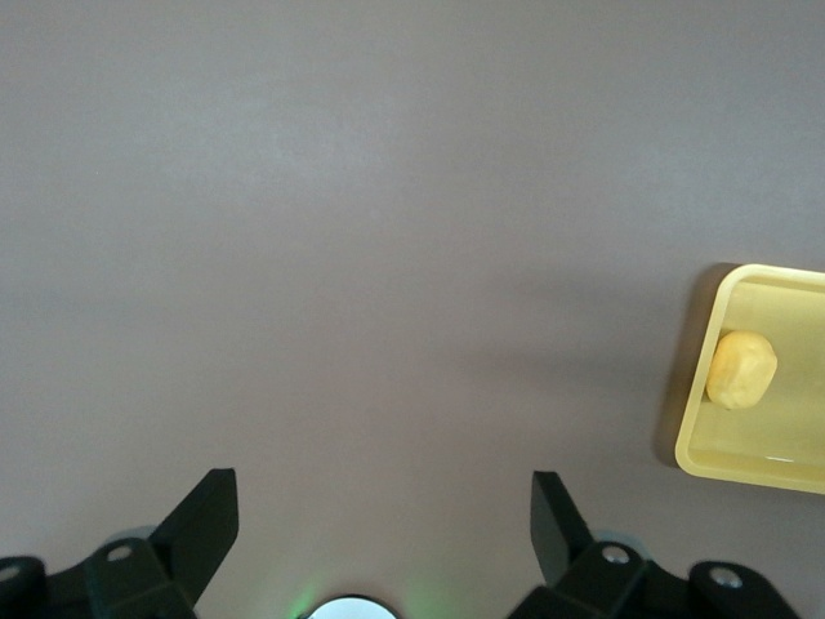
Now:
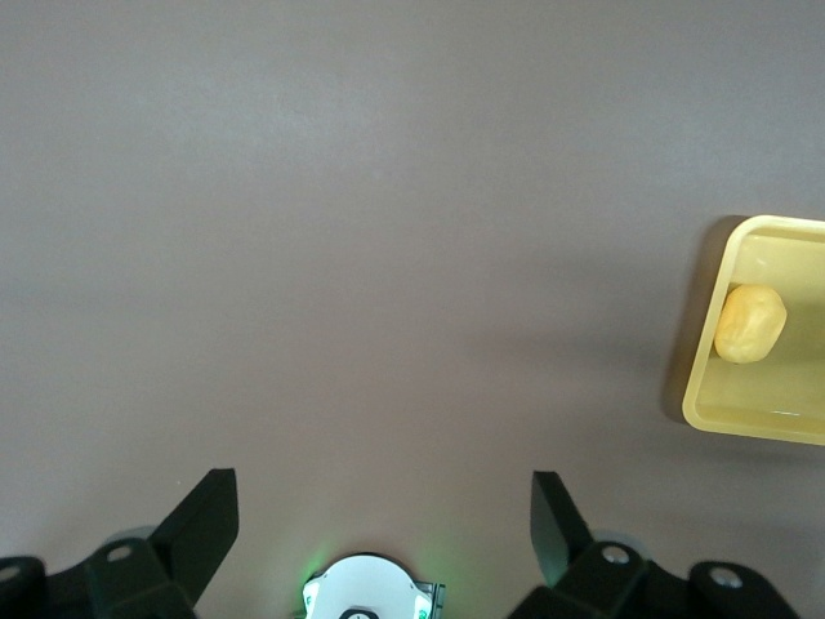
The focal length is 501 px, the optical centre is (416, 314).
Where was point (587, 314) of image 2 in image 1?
[580, 356]
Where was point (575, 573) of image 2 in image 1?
on the gripper
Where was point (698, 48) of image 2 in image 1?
[687, 102]
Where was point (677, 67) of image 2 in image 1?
[668, 119]
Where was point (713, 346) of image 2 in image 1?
[705, 391]
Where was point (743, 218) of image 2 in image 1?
[734, 266]
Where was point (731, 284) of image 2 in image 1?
[722, 330]
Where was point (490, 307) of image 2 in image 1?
[484, 347]
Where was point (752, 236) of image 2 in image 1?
[742, 284]
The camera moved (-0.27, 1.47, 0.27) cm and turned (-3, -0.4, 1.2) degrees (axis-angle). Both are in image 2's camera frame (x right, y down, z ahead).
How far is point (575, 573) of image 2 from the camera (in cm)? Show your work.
Match in image 1: it moves with the camera, so can't triangulate
Estimated depth ≈ 10.1 cm
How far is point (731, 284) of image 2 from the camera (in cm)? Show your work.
Match in image 1: (722, 330)
Lens distortion: small
Corrected for the turn = (722, 330) rotated by (3, 0.4, -1.2) degrees = (727, 297)
Disparity in y = 297 - 284 = 13 px
Pixels from centre = 297 - 314 = -17 px
Depth = (focal length · move down - pixels from centre · move ahead) / disparity = (501 · 1.47 - (-17) · 0.27) / 13 = (736.47 - (-4.59)) / 13 = 741.06 / 13 = 57.0 cm
